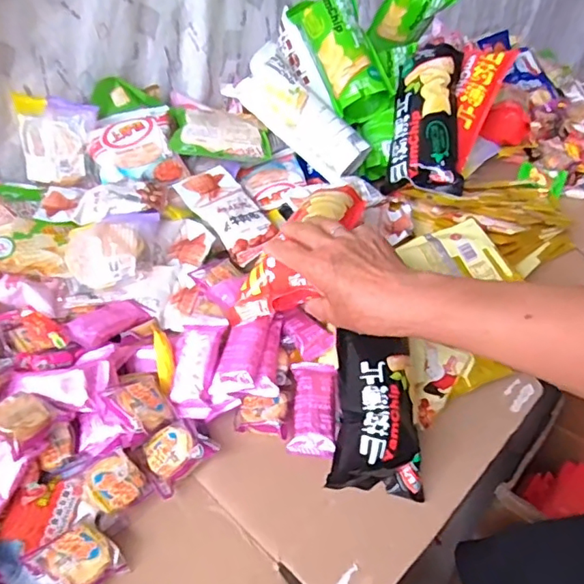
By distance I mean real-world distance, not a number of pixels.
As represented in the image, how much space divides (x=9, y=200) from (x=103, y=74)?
0.215 meters

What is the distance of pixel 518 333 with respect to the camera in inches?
13.05

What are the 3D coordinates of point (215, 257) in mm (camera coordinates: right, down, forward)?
(-93, -42, 654)

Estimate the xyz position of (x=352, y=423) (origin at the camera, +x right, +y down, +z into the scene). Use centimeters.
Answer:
(4.8, 10.4, 42.5)

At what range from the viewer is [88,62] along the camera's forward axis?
2.246 feet

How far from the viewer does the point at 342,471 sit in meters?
0.404

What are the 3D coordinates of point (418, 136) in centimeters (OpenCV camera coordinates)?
(16.7, -20.5, 70.5)

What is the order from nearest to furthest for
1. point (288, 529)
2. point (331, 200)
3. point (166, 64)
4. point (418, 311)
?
point (418, 311), point (288, 529), point (331, 200), point (166, 64)

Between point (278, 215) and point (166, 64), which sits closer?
point (278, 215)

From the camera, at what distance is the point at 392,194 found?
0.744m

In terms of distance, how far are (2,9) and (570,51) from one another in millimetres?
1643

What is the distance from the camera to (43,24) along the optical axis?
2.086 feet

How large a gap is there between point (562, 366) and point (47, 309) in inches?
18.19

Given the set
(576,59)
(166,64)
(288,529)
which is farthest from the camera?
(576,59)

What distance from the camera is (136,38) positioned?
71.8cm

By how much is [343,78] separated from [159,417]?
20.48 inches

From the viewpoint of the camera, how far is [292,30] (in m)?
0.812

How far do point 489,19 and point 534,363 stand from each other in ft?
4.081

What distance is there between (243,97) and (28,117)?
277mm

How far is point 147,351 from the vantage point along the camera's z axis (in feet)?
1.738

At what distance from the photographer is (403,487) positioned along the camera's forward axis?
44.1 cm

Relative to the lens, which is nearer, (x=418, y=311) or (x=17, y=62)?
(x=418, y=311)

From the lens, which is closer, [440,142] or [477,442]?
[477,442]
